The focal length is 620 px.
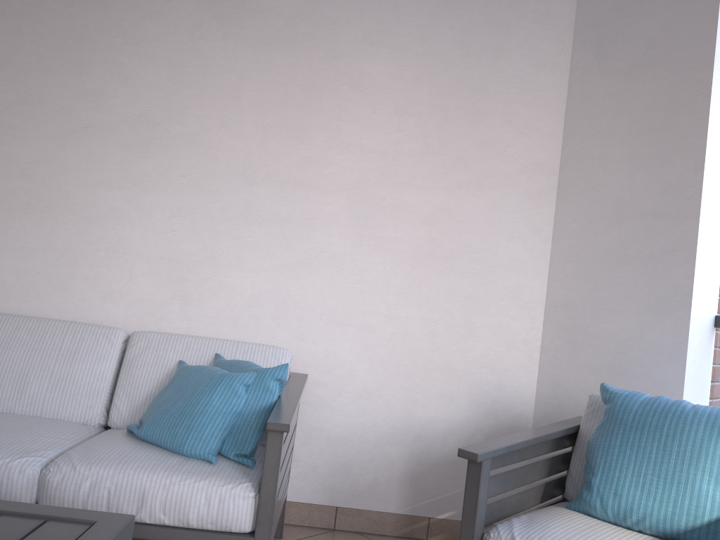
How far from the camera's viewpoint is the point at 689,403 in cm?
190

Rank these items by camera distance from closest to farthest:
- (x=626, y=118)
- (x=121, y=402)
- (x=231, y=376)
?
(x=231, y=376)
(x=121, y=402)
(x=626, y=118)

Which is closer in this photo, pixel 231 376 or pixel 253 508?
pixel 253 508

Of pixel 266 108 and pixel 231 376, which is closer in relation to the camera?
pixel 231 376

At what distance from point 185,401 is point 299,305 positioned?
73 centimetres

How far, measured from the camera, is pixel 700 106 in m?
2.40

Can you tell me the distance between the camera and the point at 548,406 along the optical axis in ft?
8.77

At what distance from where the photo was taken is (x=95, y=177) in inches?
107

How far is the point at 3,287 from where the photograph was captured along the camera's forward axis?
8.81 ft

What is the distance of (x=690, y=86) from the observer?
2432 millimetres

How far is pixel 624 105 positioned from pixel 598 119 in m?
0.12

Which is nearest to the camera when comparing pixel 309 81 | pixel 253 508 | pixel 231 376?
pixel 253 508

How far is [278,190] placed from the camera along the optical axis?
273 centimetres

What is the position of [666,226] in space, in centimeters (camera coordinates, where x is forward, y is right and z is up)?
(243, 119, 17)

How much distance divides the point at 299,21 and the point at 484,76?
0.86 metres

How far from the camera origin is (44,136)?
8.93 feet

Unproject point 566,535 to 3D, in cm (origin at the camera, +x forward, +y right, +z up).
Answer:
(173, 57, -73)

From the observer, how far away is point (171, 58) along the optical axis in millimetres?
2752

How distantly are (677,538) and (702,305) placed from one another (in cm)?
103

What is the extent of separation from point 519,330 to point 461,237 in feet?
1.57

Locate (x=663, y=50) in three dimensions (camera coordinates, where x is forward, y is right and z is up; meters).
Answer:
(2.52, 1.23, 0.88)

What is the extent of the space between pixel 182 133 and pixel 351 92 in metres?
0.76

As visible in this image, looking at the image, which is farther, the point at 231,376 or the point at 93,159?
the point at 93,159
